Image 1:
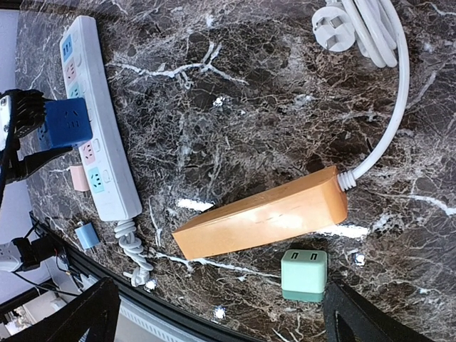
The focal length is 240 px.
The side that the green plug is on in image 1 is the right.
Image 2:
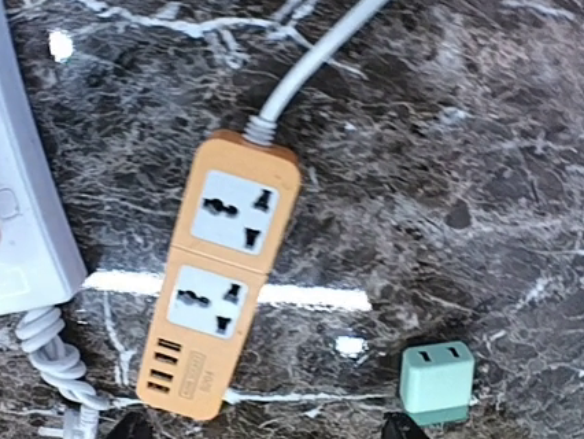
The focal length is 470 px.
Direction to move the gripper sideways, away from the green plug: left.
